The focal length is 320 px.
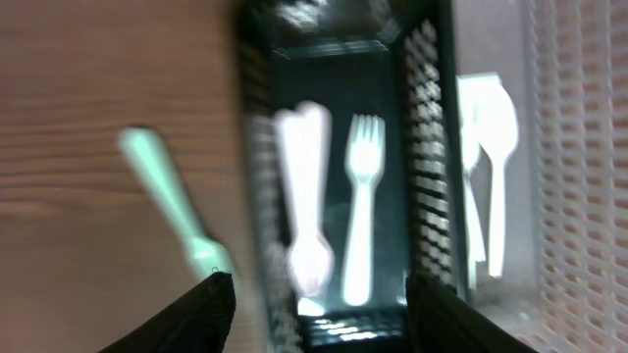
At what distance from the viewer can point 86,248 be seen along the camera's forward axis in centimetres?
26.4

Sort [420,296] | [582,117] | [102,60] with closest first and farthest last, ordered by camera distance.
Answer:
[420,296] < [582,117] < [102,60]

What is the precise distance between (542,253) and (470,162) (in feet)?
0.33

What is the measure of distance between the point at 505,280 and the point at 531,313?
0.127ft

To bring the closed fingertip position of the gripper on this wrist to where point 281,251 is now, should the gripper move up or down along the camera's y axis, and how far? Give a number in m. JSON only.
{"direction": "down", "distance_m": 0.022}

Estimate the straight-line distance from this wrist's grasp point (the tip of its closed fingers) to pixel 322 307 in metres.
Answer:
0.20

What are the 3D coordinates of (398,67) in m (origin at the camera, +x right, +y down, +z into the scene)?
(0.065, -0.086, 0.249)

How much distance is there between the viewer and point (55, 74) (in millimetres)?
250

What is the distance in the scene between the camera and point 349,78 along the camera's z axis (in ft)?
0.84

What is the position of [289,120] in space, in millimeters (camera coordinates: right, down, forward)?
(-20, -45, 255)

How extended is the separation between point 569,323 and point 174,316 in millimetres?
313

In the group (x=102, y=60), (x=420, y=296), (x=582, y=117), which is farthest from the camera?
(x=102, y=60)

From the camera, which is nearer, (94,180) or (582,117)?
(582,117)

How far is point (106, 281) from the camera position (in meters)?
0.27

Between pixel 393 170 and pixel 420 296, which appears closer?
pixel 420 296

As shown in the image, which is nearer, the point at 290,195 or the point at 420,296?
the point at 420,296

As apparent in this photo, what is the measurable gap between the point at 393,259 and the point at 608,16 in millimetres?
220

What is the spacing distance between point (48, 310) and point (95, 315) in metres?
0.04

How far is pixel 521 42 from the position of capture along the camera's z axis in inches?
10.48

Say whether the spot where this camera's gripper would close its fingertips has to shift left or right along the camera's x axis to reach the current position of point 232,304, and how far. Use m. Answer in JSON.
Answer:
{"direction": "left", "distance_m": 0.025}

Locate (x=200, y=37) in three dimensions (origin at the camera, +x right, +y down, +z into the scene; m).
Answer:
(-0.092, -0.112, 0.255)

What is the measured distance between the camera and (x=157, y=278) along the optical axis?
27.1cm

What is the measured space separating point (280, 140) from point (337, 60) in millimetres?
80

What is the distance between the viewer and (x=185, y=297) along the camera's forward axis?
2.93 inches

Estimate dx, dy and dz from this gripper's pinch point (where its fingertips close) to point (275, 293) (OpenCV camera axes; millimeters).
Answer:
(-25, 42, 110)

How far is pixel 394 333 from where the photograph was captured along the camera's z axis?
0.28 m

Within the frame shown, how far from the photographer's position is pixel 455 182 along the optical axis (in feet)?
0.61
